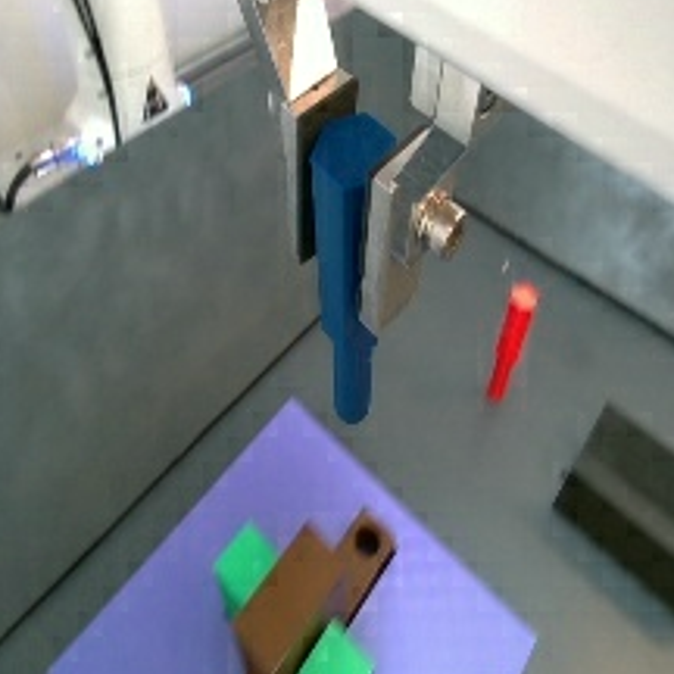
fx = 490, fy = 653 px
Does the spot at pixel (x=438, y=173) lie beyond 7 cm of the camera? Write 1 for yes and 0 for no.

1

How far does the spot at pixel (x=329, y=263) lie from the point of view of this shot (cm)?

14.6 cm.

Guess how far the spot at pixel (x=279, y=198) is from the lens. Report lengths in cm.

52.2 cm.

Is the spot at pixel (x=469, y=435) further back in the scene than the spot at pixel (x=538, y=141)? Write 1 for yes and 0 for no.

0

